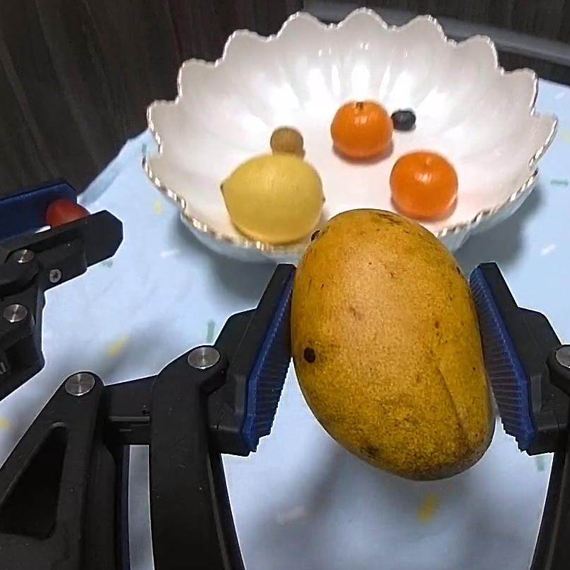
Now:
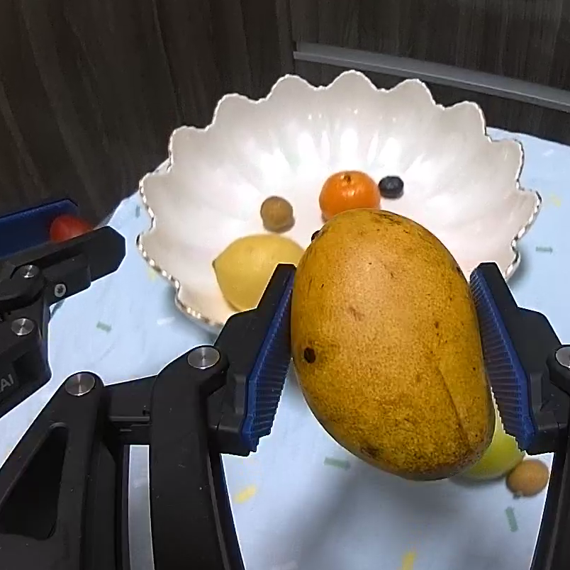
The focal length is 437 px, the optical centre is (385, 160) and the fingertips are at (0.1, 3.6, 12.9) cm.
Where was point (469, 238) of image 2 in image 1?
[485, 167]
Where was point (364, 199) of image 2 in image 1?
[376, 129]
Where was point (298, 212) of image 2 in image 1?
[309, 143]
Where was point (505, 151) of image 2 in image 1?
[519, 82]
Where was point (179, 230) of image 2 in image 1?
[185, 160]
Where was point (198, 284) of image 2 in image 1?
[205, 208]
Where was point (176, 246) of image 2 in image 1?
[183, 173]
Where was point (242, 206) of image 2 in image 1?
[250, 139]
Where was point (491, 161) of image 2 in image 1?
[505, 92]
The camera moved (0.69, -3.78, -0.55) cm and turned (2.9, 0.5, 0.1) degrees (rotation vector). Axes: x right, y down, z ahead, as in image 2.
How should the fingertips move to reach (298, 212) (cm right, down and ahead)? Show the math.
Same point in image 1: (309, 143)
Lens distortion: small
Corrected for the turn = (309, 143) rotated by (-2.9, -0.5, -0.1) degrees = (305, 165)
Parallax in y = 165 − 212 = -47 px
Pixels from centre = 165 − 160 = 5 px
Depth = (focal length × move down − pixels from centre × move ahead) / parallax = (437 × (-3.78) − 5 × (-0.55)) / (-47) = (-1651.86 − (-2.75)) / (-47) = -1649.11 / (-47) = 35.1 cm
Right of the camera ≈ -7.1 cm
Down from the camera ≈ 4.3 cm
Offset = (right, down, depth) − fingertips = (-7.1, 4.3, 35.1) − (0.1, 3.6, 12.9) = (-7.2, 0.7, 22.2) cm
Between the fingers? no
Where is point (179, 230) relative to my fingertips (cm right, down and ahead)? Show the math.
Same point in image 1: (185, 160)
Lens distortion: too large to triangulate
Depth by eye ≈ 28.9 cm
Right of the camera ≈ -15.0 cm
Down from the camera ≈ 5.1 cm
Offset = (right, down, depth) − fingertips = (-15.0, 5.1, 28.9) − (0.1, 3.6, 12.9) = (-15.1, 1.5, 16.0) cm
Between the fingers? no
